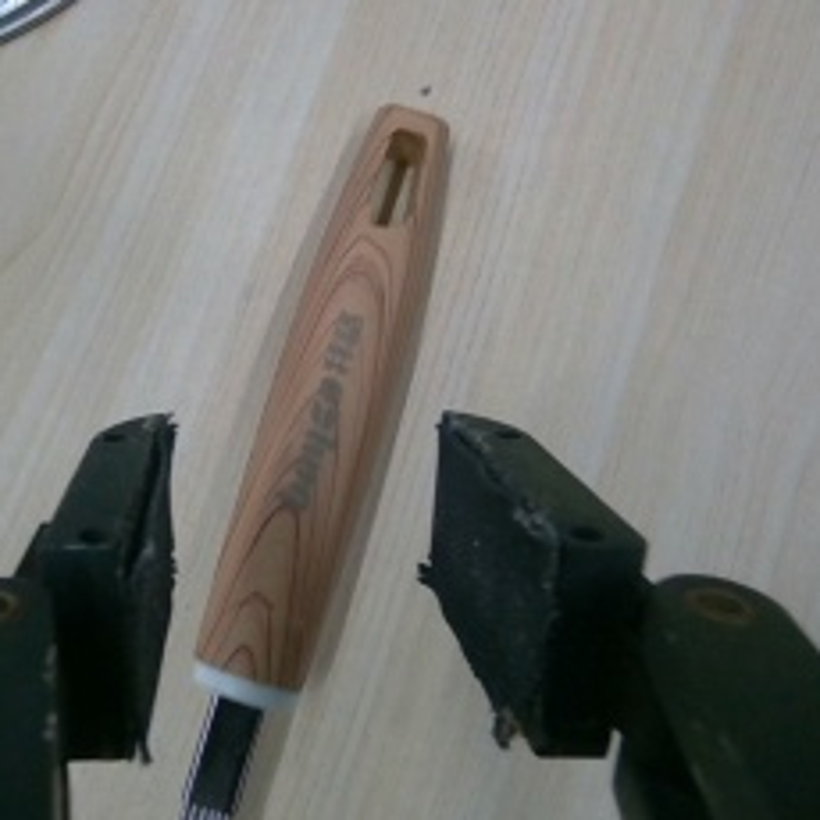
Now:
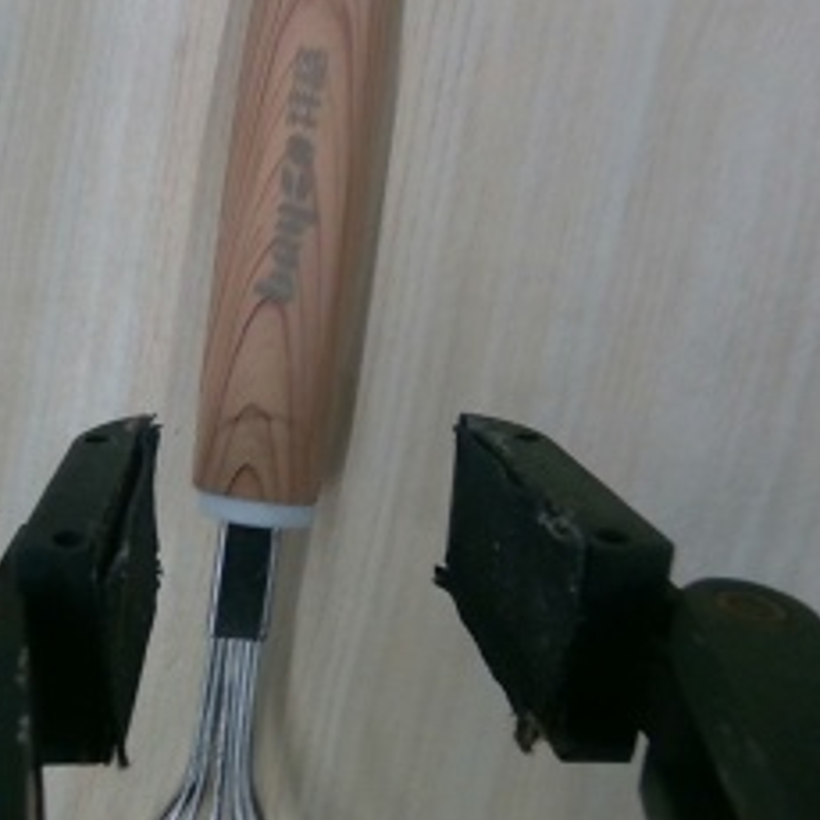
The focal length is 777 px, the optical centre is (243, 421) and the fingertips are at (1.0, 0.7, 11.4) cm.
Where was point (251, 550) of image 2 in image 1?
[236, 727]
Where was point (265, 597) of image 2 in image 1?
[243, 773]
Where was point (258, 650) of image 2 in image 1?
out of view
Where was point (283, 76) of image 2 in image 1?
[325, 332]
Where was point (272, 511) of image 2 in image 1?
[261, 690]
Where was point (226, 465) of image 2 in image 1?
[227, 642]
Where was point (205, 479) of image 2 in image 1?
[206, 651]
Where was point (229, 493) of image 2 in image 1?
[226, 667]
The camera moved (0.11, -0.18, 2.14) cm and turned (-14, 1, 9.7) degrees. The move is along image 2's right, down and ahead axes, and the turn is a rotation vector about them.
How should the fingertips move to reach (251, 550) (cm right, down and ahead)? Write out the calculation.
Match in image 1: (236, 727)
Lens distortion: small
Without the rotation = (236, 727) rotated by (14, -1, -9.7) degrees = (256, 522)
Disparity in y = 522 − 550 = -28 px
Pixels from centre = 522 − 421 = 101 px
Depth = (focal length × move down − pixels from centre × move ahead) ÷ disparity = (777 × (-0.18) − 101 × 2.14) ÷ (-28) = (-139.86 − 216.14) ÷ (-28) = -356 ÷ (-28) = 12.7 cm
Right of the camera = (x − centre x) × depth ÷ focal length = (251 − 243) × 12.7 ÷ 777 = 0.1 cm
Down from the camera = (y − centre y) × depth ÷ focal length = (550 − 421) × 12.7 ÷ 777 = 2.1 cm
Offset = (right, down, depth) − fingertips = (0.1, 2.1, 12.7) − (1.0, 0.7, 11.4) = (-0.9, 1.4, 1.3) cm
Is that point where the fingertips would close? maybe
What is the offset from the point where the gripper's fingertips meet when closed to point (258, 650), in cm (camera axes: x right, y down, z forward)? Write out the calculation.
Match in image 1: out of view, so can't triangulate
Estimated depth ≈ 13.9 cm
Right of the camera = (x − centre x) × depth ÷ focal length = (258 − 243) × 13.9 ÷ 777 = 0.3 cm
Down from the camera = (y − centre y) × depth ÷ focal length = (650 − 421) × 13.9 ÷ 777 = 4.1 cm
Offset = (right, down, depth) − fingertips = (0.3, 4.1, 13.9) − (1.0, 0.7, 11.4) = (-0.7, 3.4, 2.5) cm
Is that point where the fingertips would close? no
